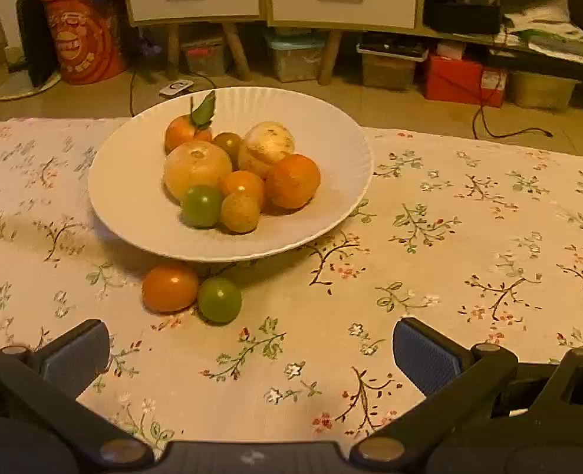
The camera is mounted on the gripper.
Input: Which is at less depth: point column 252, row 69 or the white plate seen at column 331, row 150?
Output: The white plate seen at column 331, row 150.
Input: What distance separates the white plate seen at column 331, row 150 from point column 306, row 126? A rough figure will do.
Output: 40 mm.
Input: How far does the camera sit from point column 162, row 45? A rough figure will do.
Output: 1155 mm.
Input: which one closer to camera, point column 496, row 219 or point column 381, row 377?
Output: Point column 381, row 377.
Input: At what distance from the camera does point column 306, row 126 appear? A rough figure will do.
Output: 363 mm.
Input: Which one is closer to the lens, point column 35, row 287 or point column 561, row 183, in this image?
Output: Point column 35, row 287.
